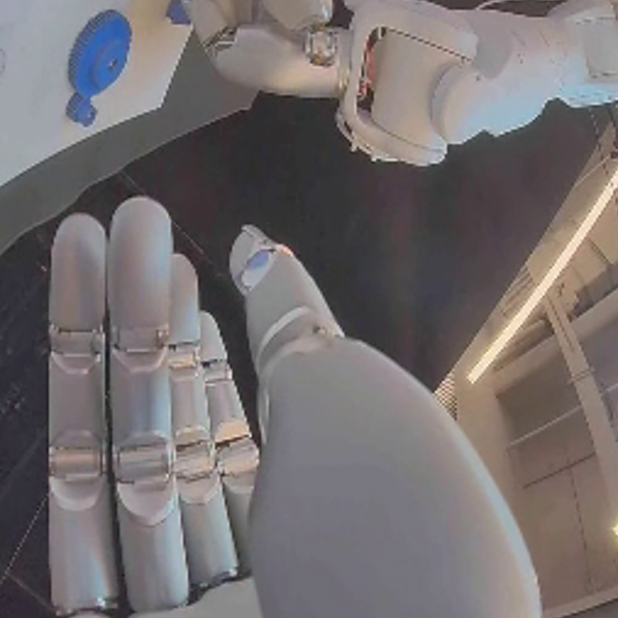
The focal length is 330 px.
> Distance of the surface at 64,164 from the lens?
Around 27.5 centimetres
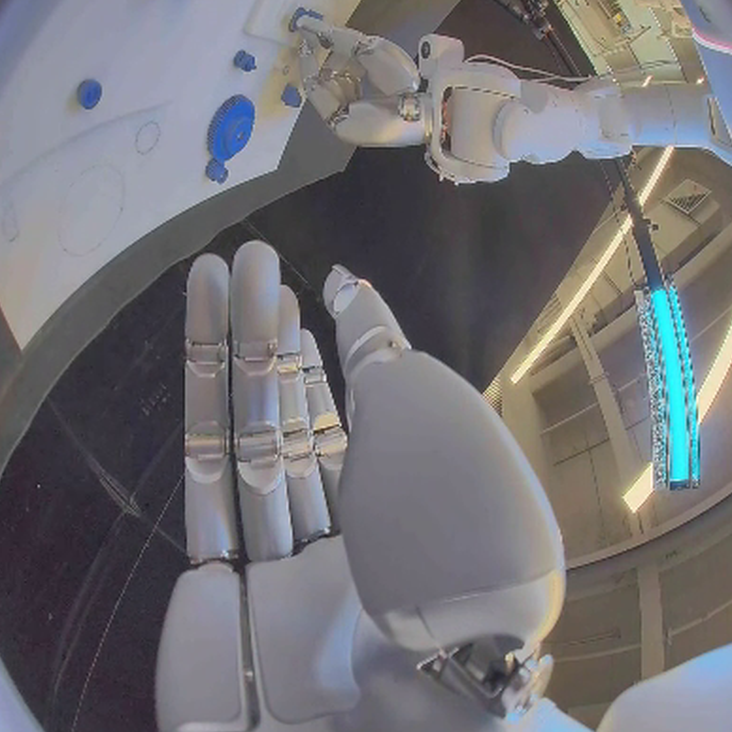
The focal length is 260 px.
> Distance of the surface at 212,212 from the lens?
Around 29.9 centimetres
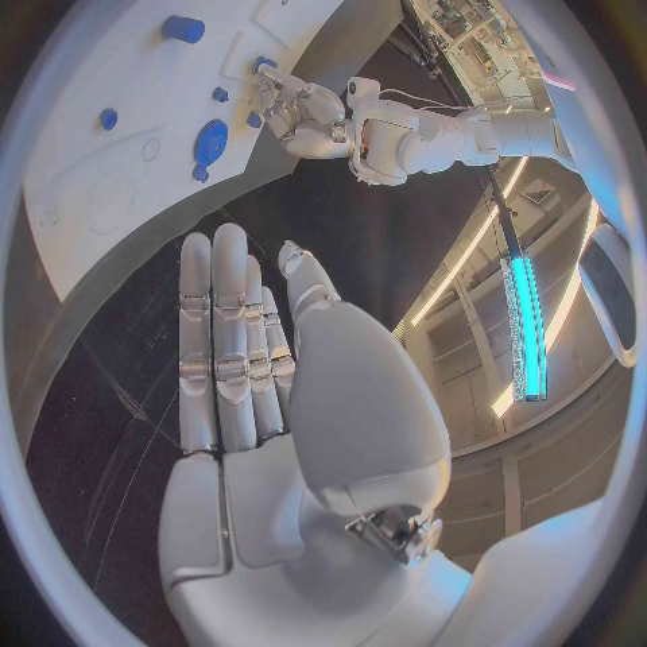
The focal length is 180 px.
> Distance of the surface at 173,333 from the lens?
Around 64.7 centimetres
